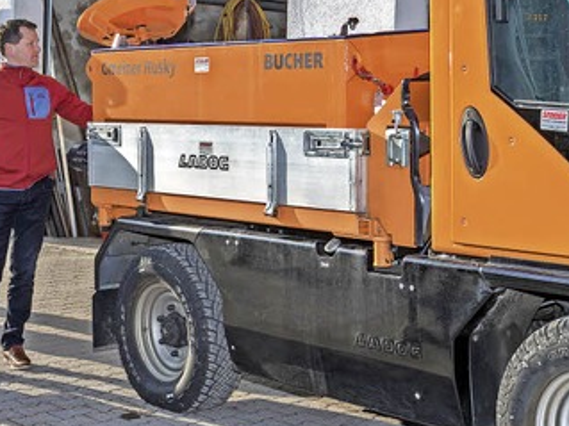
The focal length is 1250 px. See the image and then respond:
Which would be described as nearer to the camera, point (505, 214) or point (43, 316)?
point (505, 214)

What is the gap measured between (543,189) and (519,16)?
2.04ft

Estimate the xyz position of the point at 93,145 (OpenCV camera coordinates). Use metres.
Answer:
(-1.02, -0.36, 6.63)

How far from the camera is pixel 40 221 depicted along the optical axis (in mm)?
6917

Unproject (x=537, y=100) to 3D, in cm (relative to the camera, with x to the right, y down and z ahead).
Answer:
(88, -39, 436)

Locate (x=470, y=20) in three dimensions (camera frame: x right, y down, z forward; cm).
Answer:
(67, -70, 453)

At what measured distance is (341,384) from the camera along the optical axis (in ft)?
17.4

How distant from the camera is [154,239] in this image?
646 centimetres

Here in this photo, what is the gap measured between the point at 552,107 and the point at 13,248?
3661mm

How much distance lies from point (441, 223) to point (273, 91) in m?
1.12

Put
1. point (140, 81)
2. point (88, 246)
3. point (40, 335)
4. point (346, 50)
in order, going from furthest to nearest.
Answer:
point (88, 246), point (40, 335), point (140, 81), point (346, 50)

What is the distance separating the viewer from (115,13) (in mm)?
6756

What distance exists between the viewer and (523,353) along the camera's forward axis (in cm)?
443

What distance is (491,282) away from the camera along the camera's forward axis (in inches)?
177

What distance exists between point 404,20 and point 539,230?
4571 mm

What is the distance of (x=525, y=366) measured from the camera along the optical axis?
4400 millimetres

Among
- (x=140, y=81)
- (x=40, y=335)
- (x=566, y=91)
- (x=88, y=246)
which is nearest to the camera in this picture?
(x=566, y=91)

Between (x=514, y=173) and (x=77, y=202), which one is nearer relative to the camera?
(x=514, y=173)

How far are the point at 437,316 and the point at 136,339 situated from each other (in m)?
2.12

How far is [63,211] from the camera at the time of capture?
13.8m

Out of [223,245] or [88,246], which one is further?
[88,246]

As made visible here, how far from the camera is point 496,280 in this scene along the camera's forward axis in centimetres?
448

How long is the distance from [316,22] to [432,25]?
15.3 ft
